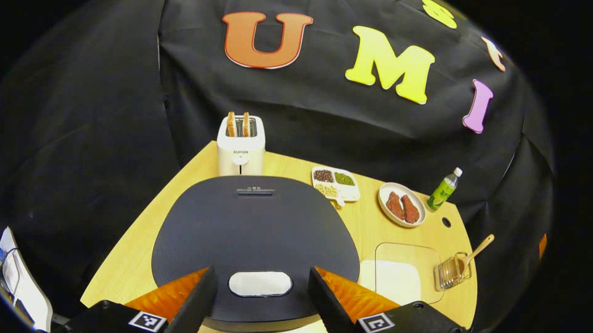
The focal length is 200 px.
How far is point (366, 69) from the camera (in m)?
0.481
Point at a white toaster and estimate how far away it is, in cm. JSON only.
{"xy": [240, 147], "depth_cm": 41.9}
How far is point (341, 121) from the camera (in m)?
0.634
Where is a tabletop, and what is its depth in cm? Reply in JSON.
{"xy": [134, 264], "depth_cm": 31.5}
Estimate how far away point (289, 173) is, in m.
0.606
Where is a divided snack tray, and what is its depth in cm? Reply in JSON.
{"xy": [336, 181], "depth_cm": 58.5}
